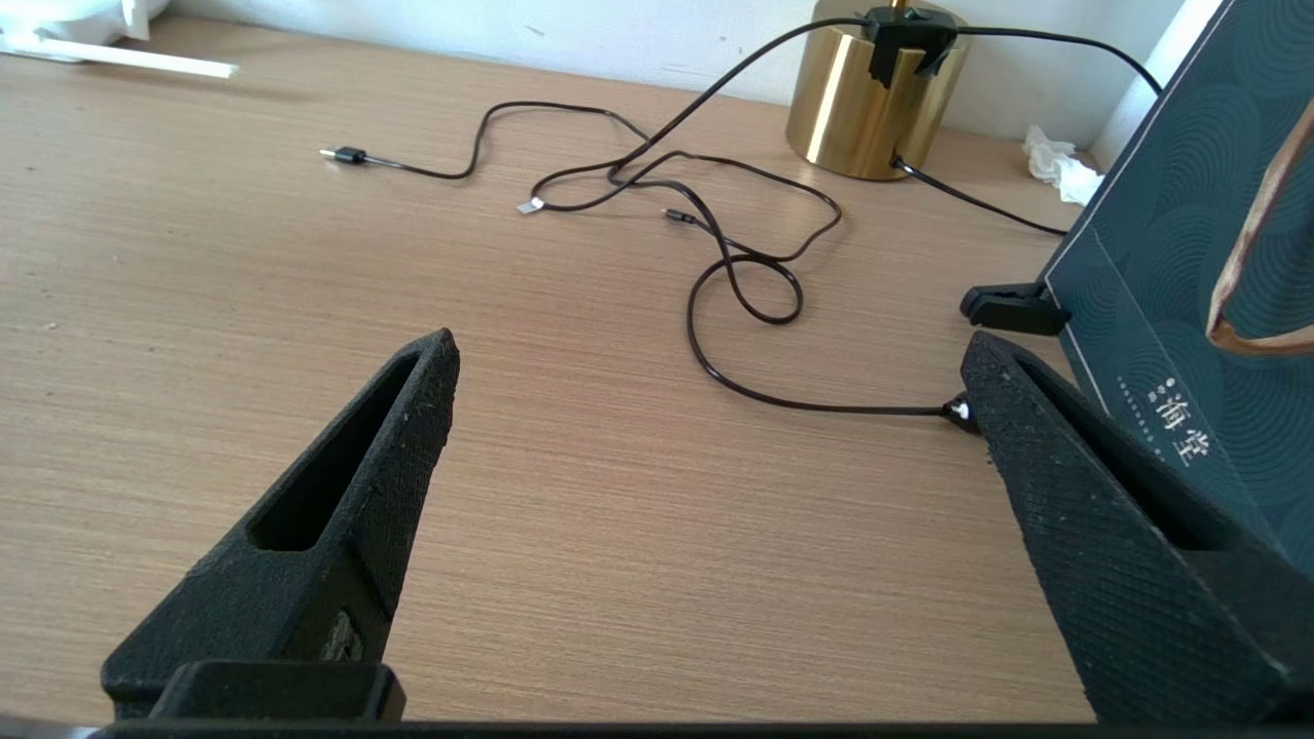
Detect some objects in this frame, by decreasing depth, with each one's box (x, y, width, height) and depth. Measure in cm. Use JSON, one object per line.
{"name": "crumpled white tissue", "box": [1022, 124, 82, 81], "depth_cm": 56.4}
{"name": "gold metal lamp base", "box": [786, 0, 182, 180], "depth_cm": 50.9}
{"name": "black plastic clip", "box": [960, 282, 112, 54], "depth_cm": 42.6}
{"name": "dark teal box", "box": [1041, 0, 273, 578], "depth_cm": 37.0}

